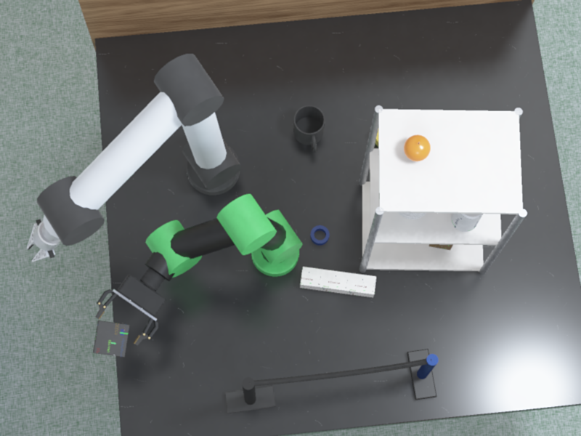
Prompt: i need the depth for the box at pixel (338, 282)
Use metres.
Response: 3.23

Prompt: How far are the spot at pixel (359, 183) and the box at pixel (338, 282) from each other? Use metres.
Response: 0.29

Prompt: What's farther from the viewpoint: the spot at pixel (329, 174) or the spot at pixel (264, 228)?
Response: spot at pixel (329, 174)

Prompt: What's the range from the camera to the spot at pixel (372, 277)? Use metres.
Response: 3.23

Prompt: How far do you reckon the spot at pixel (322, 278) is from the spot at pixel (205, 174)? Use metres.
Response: 0.41

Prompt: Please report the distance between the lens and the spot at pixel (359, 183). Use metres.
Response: 3.34

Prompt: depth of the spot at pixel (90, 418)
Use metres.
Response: 3.79

